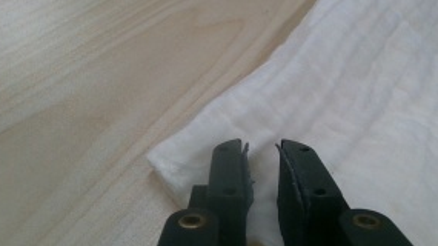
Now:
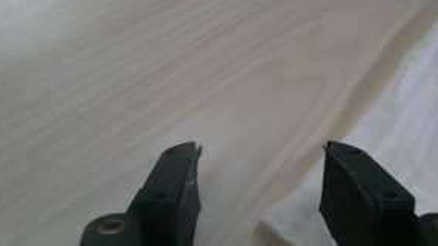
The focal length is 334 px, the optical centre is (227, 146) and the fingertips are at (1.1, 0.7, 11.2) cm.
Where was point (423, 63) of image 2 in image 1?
out of view
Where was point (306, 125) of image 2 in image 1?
[218, 66]
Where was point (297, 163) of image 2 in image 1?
[201, 104]
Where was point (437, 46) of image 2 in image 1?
out of view
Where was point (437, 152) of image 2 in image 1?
[353, 75]
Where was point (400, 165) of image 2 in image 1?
[308, 90]
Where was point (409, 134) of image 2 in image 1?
[318, 56]
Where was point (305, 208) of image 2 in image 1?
[193, 148]
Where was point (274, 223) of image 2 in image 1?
[158, 162]
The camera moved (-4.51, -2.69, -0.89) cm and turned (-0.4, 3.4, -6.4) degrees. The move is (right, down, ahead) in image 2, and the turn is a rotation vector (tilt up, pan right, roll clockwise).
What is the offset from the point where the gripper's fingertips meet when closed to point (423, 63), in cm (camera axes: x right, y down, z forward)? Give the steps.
Same point in image 1: out of view, so can't triangulate
Depth ≈ 17.5 cm
Right of the camera = (x - centre x) × depth / focal length = (423 - 227) × 17.5 / 334 = 10.3 cm
Down from the camera = (y - centre y) × depth / focal length = (63 - 146) × 17.5 / 334 = -4.3 cm
From the fingertips = (right, down, depth) - fingertips = (10.3, -4.3, 17.5) - (1.1, 0.7, 11.2) = (9.2, -5.0, 6.3) cm
Between the fingers? no
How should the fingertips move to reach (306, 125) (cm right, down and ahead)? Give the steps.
Same point in image 1: (218, 66)
Lens distortion: small
Without the rotation = (218, 66) rotated by (0.4, -3.4, 6.4) degrees = (207, 62)
Shift in x = 207 - 306 = -99 px
Pixels from centre = 207 - 227 = -20 px
Depth = (focal length × move right - pixels from centre × move ahead) / shift = (334 × (-4.51) - (-20) × (-0.89)) / (-99) = (-1506.34 - 17.8) / (-99) = -1524.14 / (-99) = 15.4 cm
Right of the camera = (x - centre x) × depth / focal length = (306 - 227) × 15.4 / 334 = 3.6 cm
Down from the camera = (y - centre y) × depth / focal length = (125 - 146) × 15.4 / 334 = -1.0 cm
From the fingertips = (right, down, depth) - fingertips = (3.6, -1.0, 15.4) - (1.1, 0.7, 11.2) = (2.5, -1.7, 4.2) cm
Between the fingers? no
